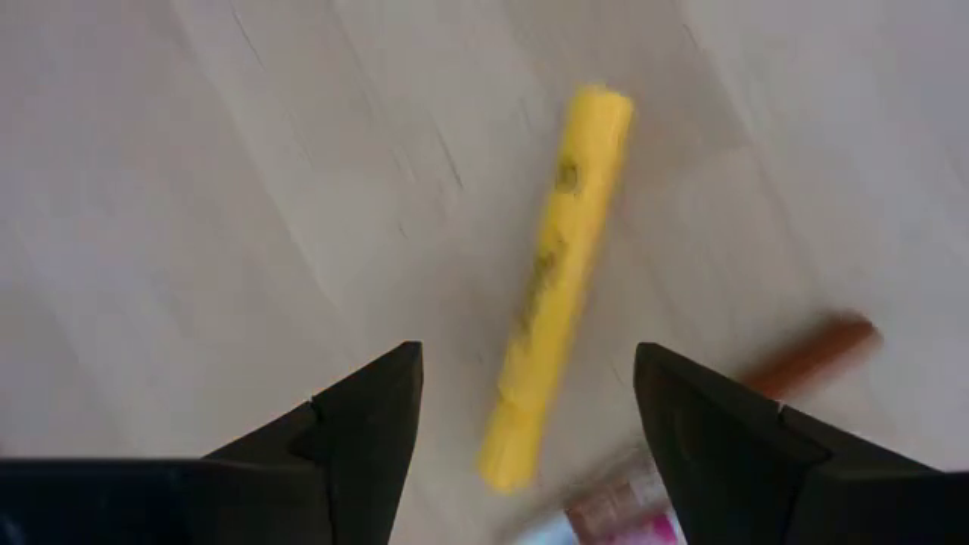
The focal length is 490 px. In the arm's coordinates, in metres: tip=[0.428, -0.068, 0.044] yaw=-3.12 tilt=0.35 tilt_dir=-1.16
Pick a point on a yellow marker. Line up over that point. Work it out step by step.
Yellow marker: pixel (600, 111)
Going straight down, the gripper lands at: (539, 342)
Gap right in the image ~ 0.017 m
Gap up in the image ~ 0.063 m
Image right, in the arm's axes = (cos(yaw), sin(yaw)) = (cos(-3.12), sin(-3.12)) = (-1.000, -0.022)
Image up, in the arm's axes = (-sin(yaw), cos(yaw)) = (0.022, -1.000)
Move = gap right * image right + gap up * image up = 0.017 * (-1.000, -0.022) + 0.063 * (0.022, -1.000) = (-0.016, -0.063) m
Target = tip + move = (0.428, -0.068) + (-0.016, -0.063) = (0.412, -0.131) m
Length of the move = sqrt((-0.016)**2 + (-0.063)**2) = 0.065 m
Lined up before the move (within 0.02 m)? 0.065 >= 0.02, so no
